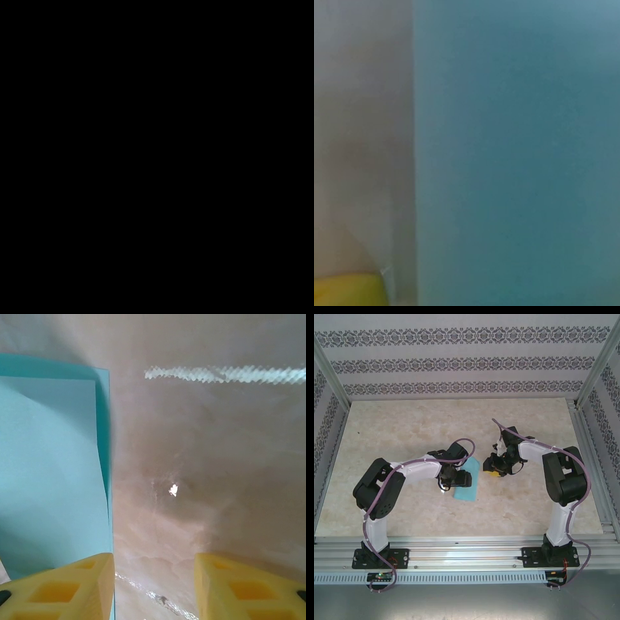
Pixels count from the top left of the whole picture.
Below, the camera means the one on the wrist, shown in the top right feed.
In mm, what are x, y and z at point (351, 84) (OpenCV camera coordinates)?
(-17, -10, 80)

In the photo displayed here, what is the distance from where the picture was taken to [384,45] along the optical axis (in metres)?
0.079

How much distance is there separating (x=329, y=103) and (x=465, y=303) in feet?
0.136

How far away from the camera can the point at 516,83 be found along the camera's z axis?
0.266 ft

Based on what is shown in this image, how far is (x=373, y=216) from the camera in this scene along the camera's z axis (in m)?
0.089

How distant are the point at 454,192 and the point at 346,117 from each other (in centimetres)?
2.1

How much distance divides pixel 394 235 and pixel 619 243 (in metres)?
0.040

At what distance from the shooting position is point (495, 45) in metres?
0.079

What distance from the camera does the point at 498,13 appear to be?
77 millimetres

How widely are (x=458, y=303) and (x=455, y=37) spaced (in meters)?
0.046

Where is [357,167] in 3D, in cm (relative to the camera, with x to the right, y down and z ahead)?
(-1.7, 0.2, 8.6)

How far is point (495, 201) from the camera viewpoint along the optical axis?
88mm

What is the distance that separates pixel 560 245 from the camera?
9.2cm

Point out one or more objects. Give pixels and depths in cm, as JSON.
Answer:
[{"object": "paper", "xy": [612, 108], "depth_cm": 8.5}]

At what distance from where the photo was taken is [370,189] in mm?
88
